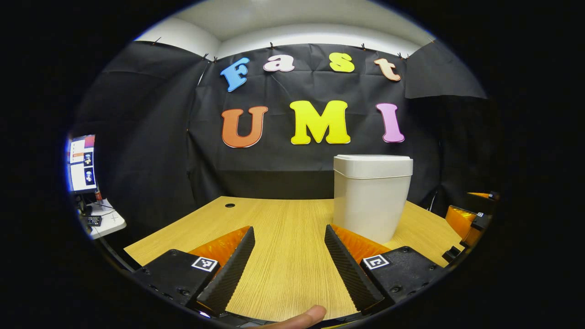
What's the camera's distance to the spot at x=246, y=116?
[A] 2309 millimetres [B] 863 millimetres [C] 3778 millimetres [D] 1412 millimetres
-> B
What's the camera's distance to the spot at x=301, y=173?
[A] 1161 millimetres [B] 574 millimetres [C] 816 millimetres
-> C
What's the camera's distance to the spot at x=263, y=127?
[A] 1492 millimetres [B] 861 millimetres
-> B
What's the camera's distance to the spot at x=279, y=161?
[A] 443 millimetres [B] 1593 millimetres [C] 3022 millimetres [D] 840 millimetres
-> D
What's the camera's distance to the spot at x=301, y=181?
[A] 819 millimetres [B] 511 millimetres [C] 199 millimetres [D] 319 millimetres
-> A
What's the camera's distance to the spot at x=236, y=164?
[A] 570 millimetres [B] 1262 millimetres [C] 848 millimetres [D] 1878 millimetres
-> C
